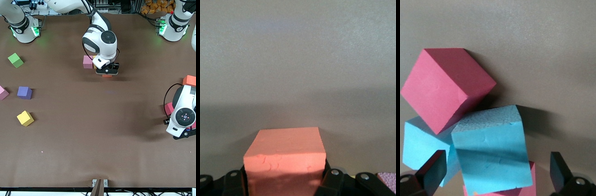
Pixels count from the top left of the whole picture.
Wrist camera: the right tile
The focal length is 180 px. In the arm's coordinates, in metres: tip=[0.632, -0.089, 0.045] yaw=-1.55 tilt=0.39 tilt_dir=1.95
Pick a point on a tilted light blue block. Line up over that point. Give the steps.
Tilted light blue block: at (492, 149)
Where the gripper would land: (498, 160)
Error right in the image ≈ 0.001 m
Error up in the image ≈ 0.019 m
Image right, in the arm's axes = (cos(yaw), sin(yaw)) = (cos(-1.55), sin(-1.55)) = (0.021, -1.000)
Image up, in the arm's axes = (-sin(yaw), cos(yaw)) = (1.000, 0.021)
Move = error right * image right + error up * image up = 0.001 * (0.021, -1.000) + 0.019 * (1.000, 0.021) = (0.019, -0.001) m
New position = tip + move = (0.632, -0.089) + (0.019, -0.001) = (0.651, -0.090) m
Length of the move = sqrt(0.019^2 + (-0.001)^2) = 0.019 m
Lined up before moving (within 0.02 m)? 0.019 < 0.02, so yes
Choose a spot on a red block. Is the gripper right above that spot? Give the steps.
Red block: at (522, 194)
Where the gripper would land: (498, 160)
Error right in the image ≈ 0.021 m
Error up in the image ≈ -0.035 m
Image right, in the arm's axes = (cos(yaw), sin(yaw)) = (cos(-1.55), sin(-1.55)) = (0.021, -1.000)
Image up, in the arm's axes = (-sin(yaw), cos(yaw)) = (1.000, 0.021)
Move = error right * image right + error up * image up = 0.021 * (0.021, -1.000) + (-0.035) * (1.000, 0.021) = (-0.035, -0.022) m
New position = tip + move = (0.632, -0.089) + (-0.035, -0.022) = (0.597, -0.111) m
Length of the move = sqrt((-0.035)^2 + (-0.022)^2) = 0.041 m
Lined up (within 0.02 m)? 0.041 >= 0.02, so no
